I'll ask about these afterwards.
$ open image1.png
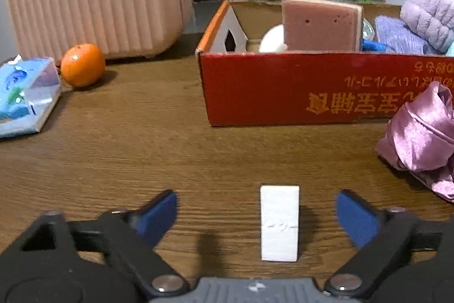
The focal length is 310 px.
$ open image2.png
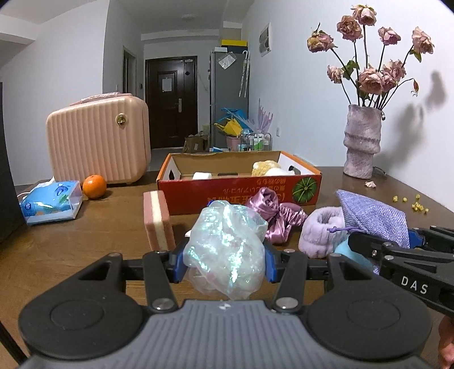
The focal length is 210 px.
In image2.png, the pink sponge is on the left.
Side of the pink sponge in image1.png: right.
